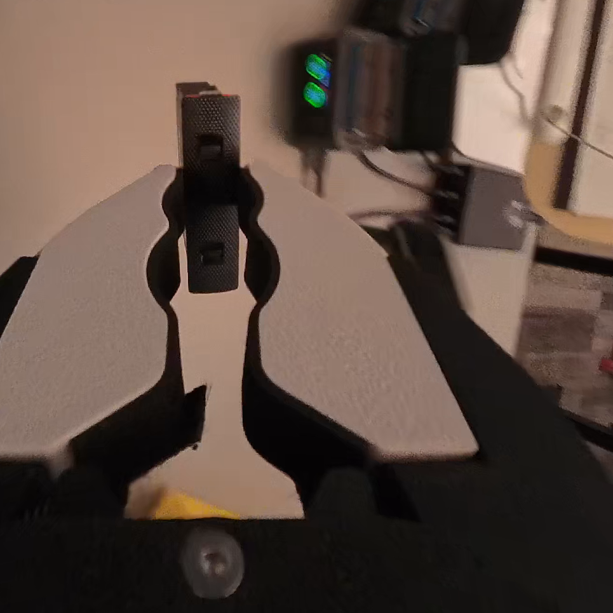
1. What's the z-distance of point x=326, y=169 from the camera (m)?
approx. 0.375 metres
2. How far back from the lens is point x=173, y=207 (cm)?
approx. 10.7 centimetres
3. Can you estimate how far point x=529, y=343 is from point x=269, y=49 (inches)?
approx. 79.3 inches
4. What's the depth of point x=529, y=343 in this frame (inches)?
approx. 84.3 inches
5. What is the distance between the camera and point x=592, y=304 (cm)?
approx. 238.7 centimetres
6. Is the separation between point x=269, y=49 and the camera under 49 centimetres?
yes
